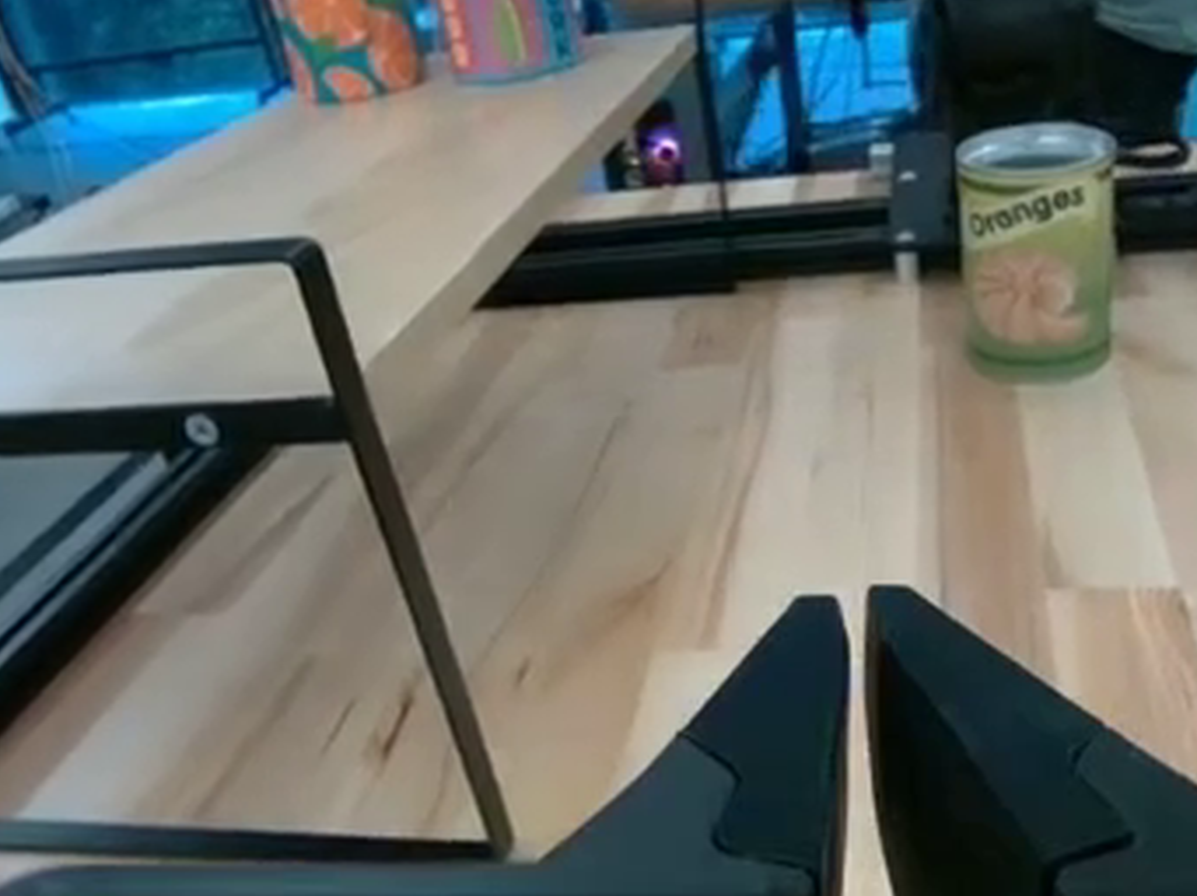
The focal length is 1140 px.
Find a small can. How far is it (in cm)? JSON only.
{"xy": [1030, 166], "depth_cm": 47.6}
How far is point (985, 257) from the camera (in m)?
0.497
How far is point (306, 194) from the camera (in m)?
0.384
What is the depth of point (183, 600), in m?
0.447
